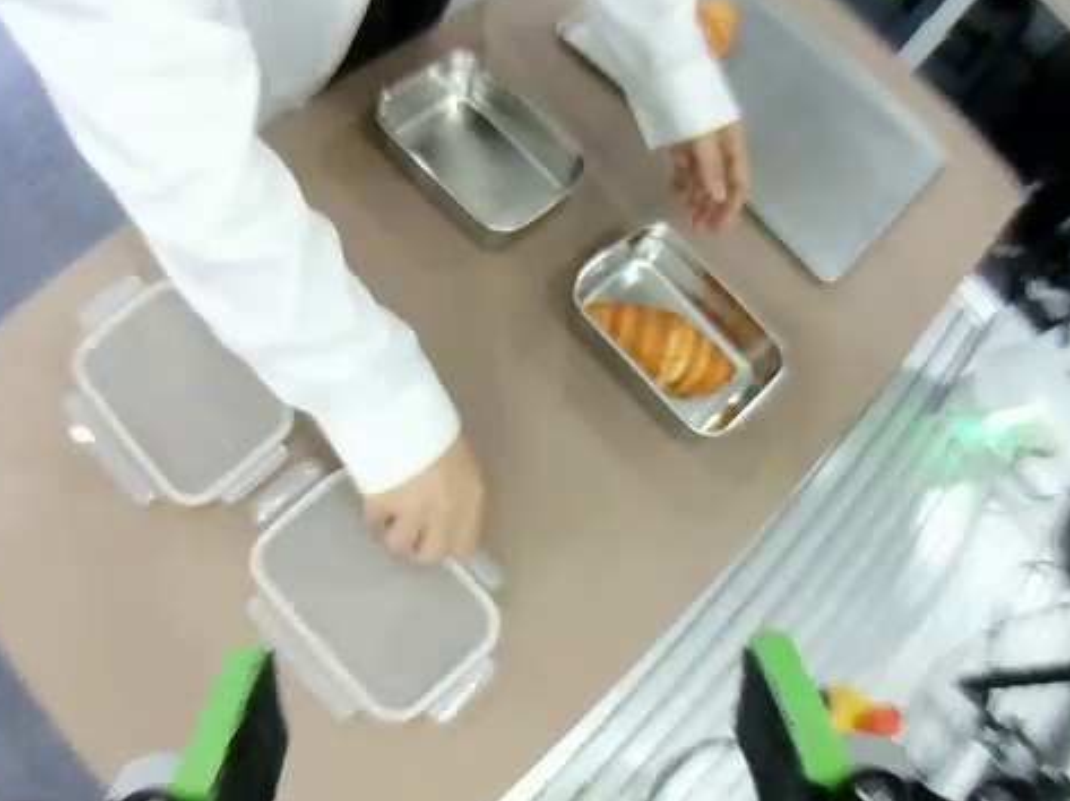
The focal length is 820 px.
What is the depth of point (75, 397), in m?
0.64
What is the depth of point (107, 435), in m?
0.63
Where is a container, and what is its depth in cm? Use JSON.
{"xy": [166, 408], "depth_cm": 64.8}
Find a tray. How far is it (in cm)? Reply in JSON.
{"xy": [489, 159], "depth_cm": 76.8}
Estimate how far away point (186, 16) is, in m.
0.41
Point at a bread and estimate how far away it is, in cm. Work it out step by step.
Position in the image: (684, 363)
Opposite edges: (626, 304), (713, 390)
Apparent size = sqrt((713 - 626)^2 + (390 - 304)^2) = 122 px
Physical size ≈ 10.9 cm
Depth = focal length * physical size / apparent size = 820 * 10.9 / 122 = 73.3 cm
